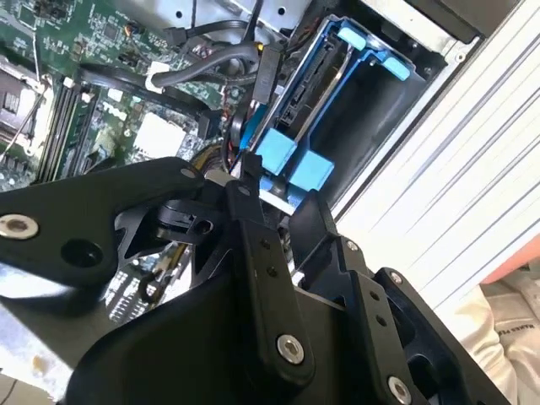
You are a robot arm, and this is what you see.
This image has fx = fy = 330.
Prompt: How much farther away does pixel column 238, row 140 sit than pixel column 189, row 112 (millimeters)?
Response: 79

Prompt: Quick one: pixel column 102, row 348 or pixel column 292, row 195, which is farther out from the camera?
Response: pixel column 292, row 195

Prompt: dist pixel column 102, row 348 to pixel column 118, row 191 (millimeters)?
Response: 40

